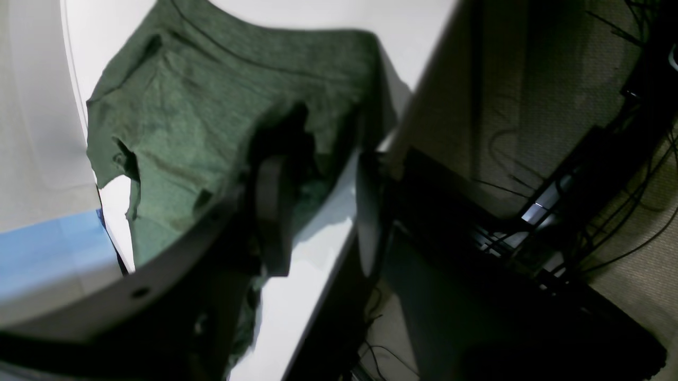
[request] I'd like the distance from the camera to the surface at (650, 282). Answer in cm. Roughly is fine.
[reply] 58
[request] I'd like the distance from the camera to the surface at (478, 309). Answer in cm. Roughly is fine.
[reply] 5
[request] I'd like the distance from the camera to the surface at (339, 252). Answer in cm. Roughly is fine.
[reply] 14
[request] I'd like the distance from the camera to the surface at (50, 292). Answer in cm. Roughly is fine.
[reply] 78
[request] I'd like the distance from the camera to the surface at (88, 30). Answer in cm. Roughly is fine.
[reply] 41
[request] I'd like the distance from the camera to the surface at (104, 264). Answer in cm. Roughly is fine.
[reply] 84
